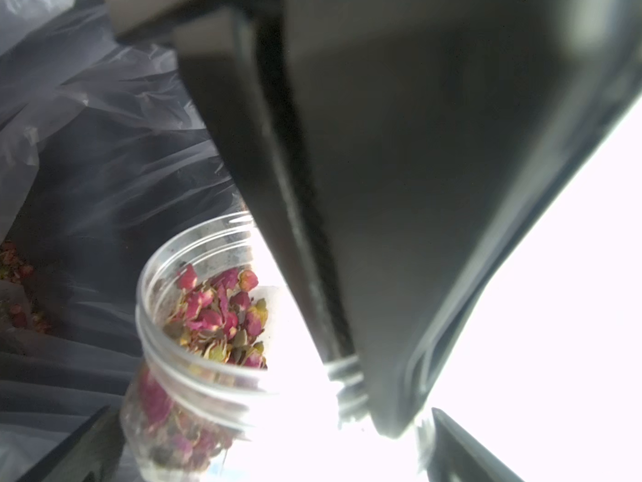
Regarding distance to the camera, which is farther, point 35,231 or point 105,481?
point 35,231

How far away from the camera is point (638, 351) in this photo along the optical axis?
15.55 inches

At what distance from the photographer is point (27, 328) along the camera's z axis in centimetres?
21.3

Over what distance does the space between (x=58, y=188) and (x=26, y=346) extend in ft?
0.39

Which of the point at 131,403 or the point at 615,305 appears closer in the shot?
the point at 131,403

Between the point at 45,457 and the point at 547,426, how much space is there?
47.3 cm

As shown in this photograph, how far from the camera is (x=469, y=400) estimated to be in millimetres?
379

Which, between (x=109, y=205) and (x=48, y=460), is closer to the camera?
(x=48, y=460)

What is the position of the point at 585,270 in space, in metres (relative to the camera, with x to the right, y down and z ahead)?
(0.287, 0.031, 0.388)

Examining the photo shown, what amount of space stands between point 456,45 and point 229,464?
0.08m

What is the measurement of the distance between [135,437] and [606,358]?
487mm

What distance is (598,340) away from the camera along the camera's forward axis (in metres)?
0.39

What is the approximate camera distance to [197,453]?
0.07 m

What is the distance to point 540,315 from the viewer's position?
0.39m

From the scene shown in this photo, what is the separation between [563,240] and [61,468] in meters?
0.46

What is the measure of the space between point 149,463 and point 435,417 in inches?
3.05

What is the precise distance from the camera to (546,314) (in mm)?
386

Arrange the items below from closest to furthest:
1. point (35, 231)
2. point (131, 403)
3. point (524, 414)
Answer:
point (131, 403) < point (35, 231) < point (524, 414)

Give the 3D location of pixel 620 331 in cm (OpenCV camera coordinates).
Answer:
(32.5, 9.4, 39.3)

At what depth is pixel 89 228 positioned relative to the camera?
21.4cm

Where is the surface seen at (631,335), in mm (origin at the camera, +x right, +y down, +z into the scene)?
(337, 98, 394)

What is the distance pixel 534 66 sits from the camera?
3.0 cm

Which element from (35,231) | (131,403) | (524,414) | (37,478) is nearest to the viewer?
(37,478)
